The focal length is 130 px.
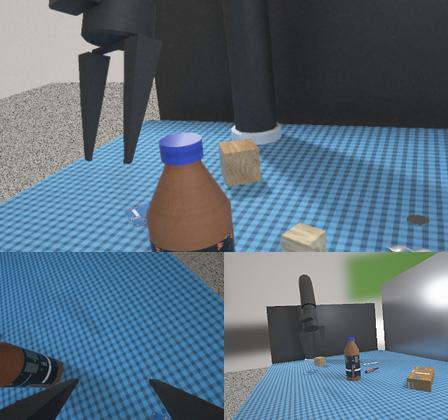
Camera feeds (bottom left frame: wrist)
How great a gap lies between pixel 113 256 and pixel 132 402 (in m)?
0.383

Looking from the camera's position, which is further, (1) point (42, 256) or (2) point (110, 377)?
(1) point (42, 256)

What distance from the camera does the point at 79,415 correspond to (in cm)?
24.1

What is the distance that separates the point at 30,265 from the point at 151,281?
1.361 ft

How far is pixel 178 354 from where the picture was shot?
0.802 feet

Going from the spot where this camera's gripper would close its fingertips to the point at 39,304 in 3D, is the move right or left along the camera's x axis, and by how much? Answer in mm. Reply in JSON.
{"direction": "left", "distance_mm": 210}

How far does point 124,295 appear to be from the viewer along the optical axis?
0.319 metres

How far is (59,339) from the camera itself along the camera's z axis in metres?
0.312

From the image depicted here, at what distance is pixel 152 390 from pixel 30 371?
20.4 cm

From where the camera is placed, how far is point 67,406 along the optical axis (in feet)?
0.824

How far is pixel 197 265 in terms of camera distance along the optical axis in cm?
127.8

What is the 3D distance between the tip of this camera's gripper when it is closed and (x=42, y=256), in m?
0.511

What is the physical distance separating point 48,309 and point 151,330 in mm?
276

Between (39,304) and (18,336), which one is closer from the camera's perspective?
(18,336)

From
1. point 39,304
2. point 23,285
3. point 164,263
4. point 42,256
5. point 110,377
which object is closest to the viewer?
point 110,377

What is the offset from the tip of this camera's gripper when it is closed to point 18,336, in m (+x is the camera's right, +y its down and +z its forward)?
(-0.249, -0.050, 0.196)

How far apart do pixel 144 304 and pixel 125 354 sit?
125 millimetres

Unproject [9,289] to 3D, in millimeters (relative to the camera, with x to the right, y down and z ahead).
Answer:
(-332, -149, 420)

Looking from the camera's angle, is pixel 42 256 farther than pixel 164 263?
Yes

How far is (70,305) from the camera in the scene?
0.343 m

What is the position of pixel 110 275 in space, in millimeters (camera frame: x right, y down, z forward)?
(-3, -167, 354)

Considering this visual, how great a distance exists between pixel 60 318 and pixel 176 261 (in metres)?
0.328

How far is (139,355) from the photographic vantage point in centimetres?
25.9

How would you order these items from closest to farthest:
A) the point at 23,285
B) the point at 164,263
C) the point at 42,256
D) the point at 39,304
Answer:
the point at 164,263, the point at 39,304, the point at 23,285, the point at 42,256

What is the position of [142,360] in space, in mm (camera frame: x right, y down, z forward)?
(61, 48, 254)

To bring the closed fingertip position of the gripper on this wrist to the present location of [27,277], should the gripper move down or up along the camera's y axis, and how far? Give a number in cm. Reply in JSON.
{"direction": "up", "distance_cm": 24.4}

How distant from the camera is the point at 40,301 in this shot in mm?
371
